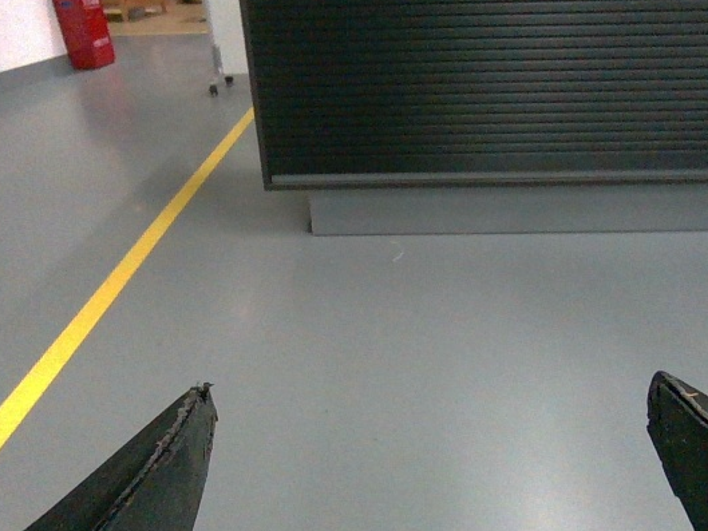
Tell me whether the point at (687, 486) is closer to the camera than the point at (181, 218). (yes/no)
Yes.

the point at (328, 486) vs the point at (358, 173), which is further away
Looks like the point at (358, 173).

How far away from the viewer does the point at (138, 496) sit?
Roughly 7.5 cm.

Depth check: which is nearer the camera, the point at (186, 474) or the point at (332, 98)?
The point at (186, 474) is the nearer one.

